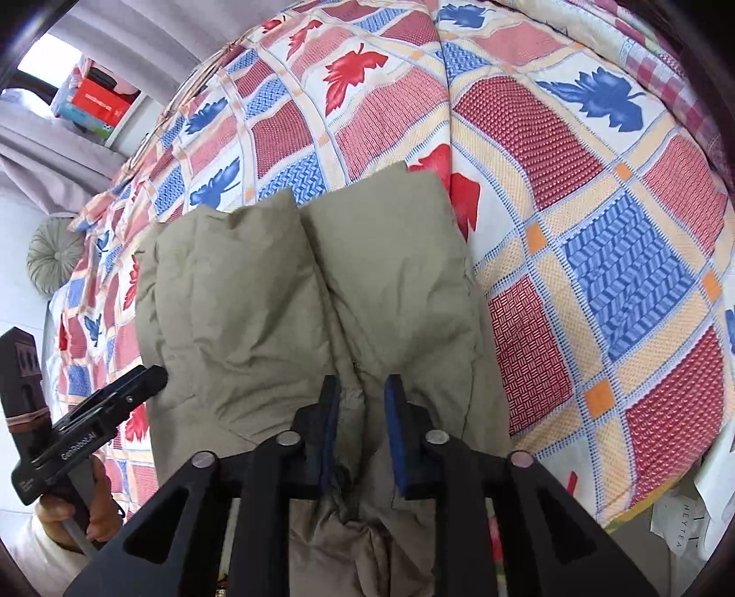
How far does the spot at (214, 276) lie from the point of view of this shot? Answer in cm.
14.4 cm
Check the photo: how much farther is the spot at (263, 163) than the spot at (341, 181)? Answer in cm.
8.2 cm
Of the spot at (409, 416) and the spot at (359, 132), which lies nearer to the camera?
the spot at (409, 416)
What distance is the spot at (229, 404) from the camera at? Answer in cm.
14.9 cm
What's the camera's distance to the spot at (198, 391)? Answer in cm.
16.2 cm
